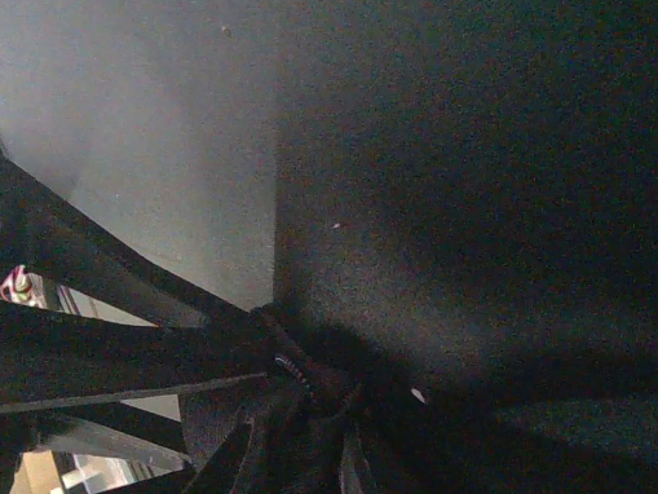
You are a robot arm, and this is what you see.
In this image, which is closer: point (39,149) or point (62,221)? Point (62,221) is the nearer one.
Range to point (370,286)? 8.7 cm or so.
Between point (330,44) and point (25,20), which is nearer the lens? Should be point (330,44).
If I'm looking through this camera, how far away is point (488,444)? 7.4 cm, roughly.
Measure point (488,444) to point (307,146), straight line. Close to 5.6 cm.
